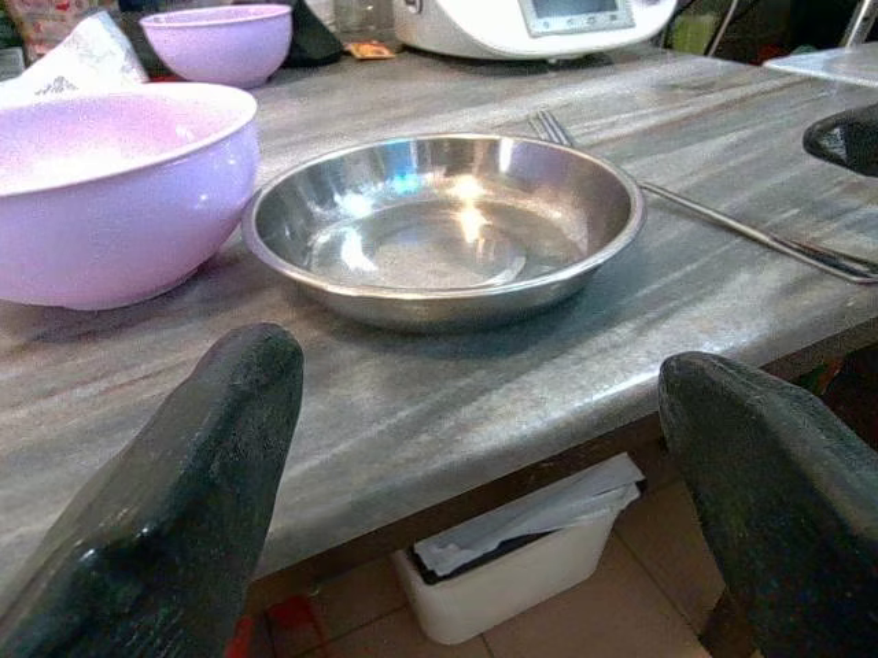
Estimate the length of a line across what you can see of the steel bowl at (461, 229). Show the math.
True size ≈ 14.4 cm
Endpoints: (249, 247), (643, 215)
Size in pixels = √((643 − 249)² + (247 − 215)²) = 395 px
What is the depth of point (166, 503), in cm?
5.7
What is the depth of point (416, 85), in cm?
49.2
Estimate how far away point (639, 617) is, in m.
0.824
